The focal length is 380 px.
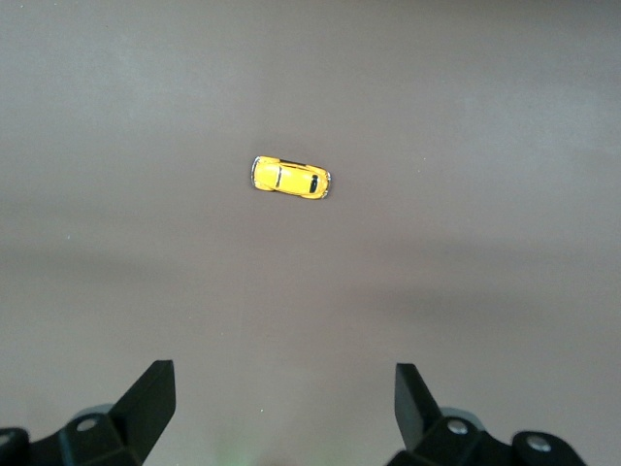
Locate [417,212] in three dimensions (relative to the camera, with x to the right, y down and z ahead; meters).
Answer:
(0.157, -0.034, 0.563)

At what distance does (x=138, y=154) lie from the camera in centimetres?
54.8

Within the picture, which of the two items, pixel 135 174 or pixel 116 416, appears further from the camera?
pixel 135 174

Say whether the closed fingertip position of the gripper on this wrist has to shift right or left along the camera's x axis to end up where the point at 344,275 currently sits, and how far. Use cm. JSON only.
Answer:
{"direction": "right", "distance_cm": 6.0}

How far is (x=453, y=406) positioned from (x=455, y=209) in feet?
1.105

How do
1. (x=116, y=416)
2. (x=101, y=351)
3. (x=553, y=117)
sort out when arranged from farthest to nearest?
(x=101, y=351), (x=553, y=117), (x=116, y=416)

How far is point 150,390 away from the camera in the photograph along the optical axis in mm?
128

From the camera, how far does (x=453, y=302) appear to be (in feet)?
1.942

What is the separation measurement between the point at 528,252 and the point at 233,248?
45.4cm

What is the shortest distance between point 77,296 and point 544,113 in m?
0.762

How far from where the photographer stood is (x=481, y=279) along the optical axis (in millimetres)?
583

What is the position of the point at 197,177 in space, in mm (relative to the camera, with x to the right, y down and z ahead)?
(-171, -85, 555)

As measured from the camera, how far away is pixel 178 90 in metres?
0.529

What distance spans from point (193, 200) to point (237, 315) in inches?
7.59

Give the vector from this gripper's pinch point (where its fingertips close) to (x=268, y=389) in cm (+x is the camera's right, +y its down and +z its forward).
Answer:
(-6.4, 20.1, 46.6)

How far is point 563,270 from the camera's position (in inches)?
22.76

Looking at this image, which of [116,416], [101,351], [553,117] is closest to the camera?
[116,416]

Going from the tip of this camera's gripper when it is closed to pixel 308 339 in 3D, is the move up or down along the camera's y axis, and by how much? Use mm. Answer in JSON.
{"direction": "down", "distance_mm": 110}

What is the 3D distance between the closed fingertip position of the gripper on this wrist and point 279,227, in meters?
0.415

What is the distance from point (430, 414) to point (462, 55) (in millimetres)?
531

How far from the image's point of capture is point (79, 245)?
578 mm

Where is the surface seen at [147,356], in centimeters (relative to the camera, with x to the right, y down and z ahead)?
(-27.5, 20.3, 61.9)

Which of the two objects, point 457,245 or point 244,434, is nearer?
point 457,245

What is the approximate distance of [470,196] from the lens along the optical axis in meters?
0.557

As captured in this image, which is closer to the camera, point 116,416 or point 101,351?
point 116,416

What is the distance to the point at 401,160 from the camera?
1.797 ft

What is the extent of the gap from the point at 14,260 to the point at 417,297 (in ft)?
2.089
